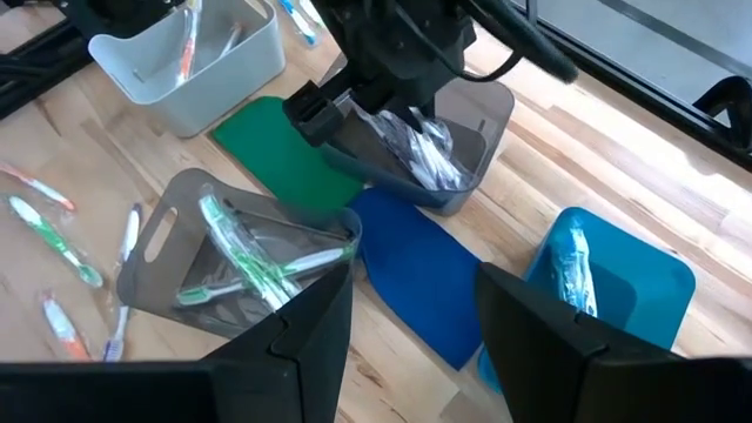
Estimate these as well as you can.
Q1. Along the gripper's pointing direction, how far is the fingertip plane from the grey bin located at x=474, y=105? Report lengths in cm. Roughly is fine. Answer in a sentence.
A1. Looking down the gripper's axis, the fingertips are behind the grey bin located at x=474, y=105 by 36 centimetres.

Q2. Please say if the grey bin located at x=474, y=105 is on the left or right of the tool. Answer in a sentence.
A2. Compared with the jaws, the grey bin located at x=474, y=105 is off to the right.

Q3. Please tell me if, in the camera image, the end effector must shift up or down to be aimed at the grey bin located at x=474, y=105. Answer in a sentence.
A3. To be aimed dead at the grey bin located at x=474, y=105, I should move in my camera view up.

